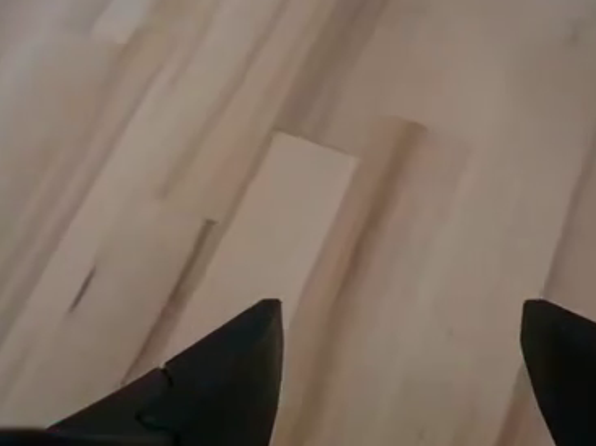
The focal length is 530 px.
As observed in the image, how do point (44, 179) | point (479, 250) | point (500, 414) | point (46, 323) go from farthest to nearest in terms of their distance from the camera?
point (44, 179) → point (46, 323) → point (479, 250) → point (500, 414)

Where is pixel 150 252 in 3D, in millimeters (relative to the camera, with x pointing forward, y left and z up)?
(242, 65, -13)

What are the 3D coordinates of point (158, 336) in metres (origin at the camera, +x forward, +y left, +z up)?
(0.228, 0.058, -0.048)

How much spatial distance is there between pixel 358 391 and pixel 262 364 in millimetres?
129

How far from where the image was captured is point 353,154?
0.24m

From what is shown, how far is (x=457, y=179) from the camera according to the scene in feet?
0.75

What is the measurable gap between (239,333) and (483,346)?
0.15m

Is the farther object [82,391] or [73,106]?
[73,106]

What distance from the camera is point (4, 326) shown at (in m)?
0.24

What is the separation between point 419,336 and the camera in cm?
20.9

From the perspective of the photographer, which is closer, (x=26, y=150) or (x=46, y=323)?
(x=46, y=323)

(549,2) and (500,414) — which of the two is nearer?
(500,414)

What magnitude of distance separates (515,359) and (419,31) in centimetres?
16.3

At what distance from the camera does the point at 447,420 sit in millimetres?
197

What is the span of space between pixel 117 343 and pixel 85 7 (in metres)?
0.18

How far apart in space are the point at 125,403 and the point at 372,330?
158mm

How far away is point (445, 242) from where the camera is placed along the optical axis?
0.723 ft

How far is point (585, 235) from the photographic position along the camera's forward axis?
0.692ft

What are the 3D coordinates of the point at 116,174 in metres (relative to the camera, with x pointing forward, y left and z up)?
(0.259, 0.084, 0.023)

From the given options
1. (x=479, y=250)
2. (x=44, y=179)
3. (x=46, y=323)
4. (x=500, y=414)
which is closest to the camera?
(x=500, y=414)

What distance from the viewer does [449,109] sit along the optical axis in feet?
0.79

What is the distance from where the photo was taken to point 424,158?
0.23 m

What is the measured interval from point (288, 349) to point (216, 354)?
0.464 ft
